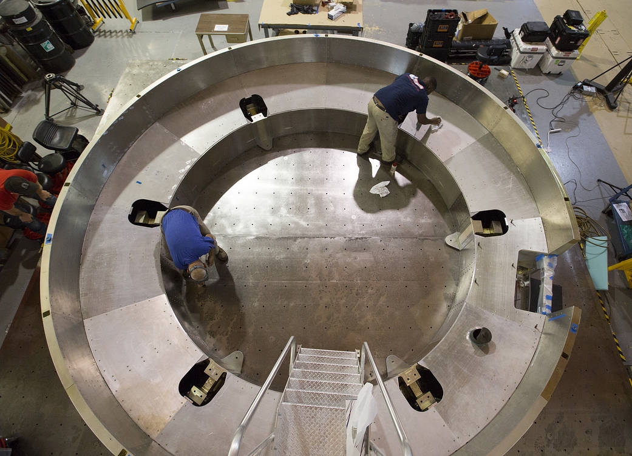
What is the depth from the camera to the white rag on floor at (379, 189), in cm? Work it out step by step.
Edges: (369, 191), (389, 191)
Actual size across the line of sight ≈ 34.2 cm
Apparent size = 389 − 369 = 20 px
Focal length ≈ 310 px
Distance from the camera = focal length × actual size ÷ apparent size = 310 × 34.2 ÷ 20 = 530.1 cm
